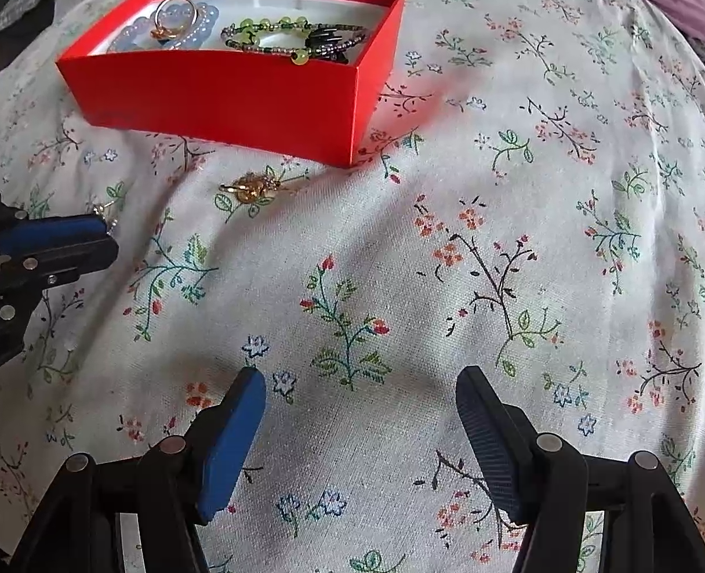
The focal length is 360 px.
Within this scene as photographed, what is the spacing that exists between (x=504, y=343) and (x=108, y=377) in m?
0.16

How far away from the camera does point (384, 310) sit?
0.440 feet

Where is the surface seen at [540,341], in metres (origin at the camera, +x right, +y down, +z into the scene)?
(0.076, 0.023, 0.129)

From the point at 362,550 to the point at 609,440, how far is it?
110 mm

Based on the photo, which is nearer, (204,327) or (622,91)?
(204,327)

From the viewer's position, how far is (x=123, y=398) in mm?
116

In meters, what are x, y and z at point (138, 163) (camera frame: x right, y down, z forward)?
(-0.115, -0.065, 0.158)

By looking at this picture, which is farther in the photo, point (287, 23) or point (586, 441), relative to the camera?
point (287, 23)

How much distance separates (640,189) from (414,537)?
22.1 cm

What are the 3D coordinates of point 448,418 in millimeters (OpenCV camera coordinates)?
(34, 47, 118)

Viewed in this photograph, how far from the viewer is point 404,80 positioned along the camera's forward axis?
185mm

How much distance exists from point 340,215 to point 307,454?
9.4cm

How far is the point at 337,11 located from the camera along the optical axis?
0.492 ft

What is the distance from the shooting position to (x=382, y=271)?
0.455 feet

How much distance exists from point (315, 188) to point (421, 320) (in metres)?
0.07

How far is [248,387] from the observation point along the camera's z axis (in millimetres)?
103

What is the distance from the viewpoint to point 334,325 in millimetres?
133

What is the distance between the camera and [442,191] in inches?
5.90

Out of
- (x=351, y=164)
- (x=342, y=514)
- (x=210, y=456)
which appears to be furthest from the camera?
(x=351, y=164)

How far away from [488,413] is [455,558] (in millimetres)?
66

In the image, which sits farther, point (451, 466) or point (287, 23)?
point (287, 23)

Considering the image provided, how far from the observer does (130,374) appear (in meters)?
0.12

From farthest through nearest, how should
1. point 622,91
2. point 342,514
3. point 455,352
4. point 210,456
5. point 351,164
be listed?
1. point 622,91
2. point 351,164
3. point 455,352
4. point 342,514
5. point 210,456
